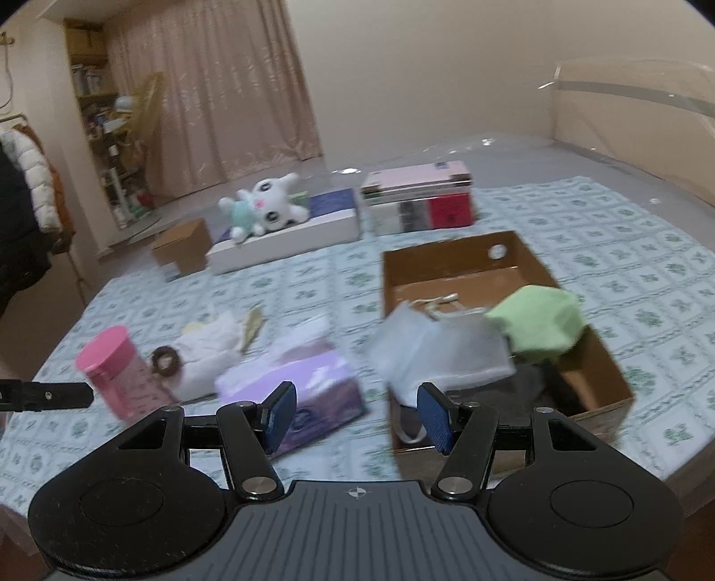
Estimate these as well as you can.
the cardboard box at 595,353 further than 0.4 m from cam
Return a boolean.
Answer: false
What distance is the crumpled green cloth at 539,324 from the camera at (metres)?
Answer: 0.312
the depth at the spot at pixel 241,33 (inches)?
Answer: 59.8
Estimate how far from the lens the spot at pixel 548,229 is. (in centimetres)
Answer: 57.8
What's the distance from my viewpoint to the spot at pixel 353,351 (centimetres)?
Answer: 42.3
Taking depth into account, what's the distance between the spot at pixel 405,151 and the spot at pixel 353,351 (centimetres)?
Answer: 126.1
